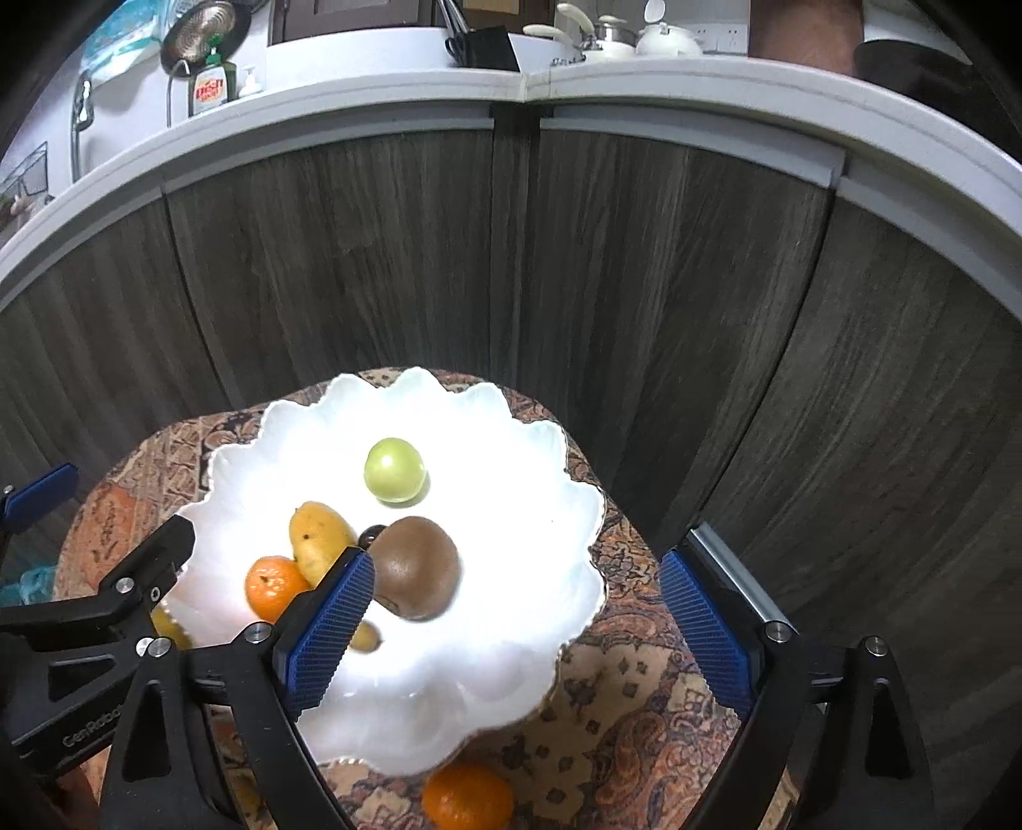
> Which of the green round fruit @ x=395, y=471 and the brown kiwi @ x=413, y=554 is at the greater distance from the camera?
the green round fruit
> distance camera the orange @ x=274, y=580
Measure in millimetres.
199mm, roughly.
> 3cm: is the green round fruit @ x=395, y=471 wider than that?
Yep
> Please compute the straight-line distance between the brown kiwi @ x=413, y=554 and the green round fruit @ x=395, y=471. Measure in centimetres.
I'd say 8.0cm.
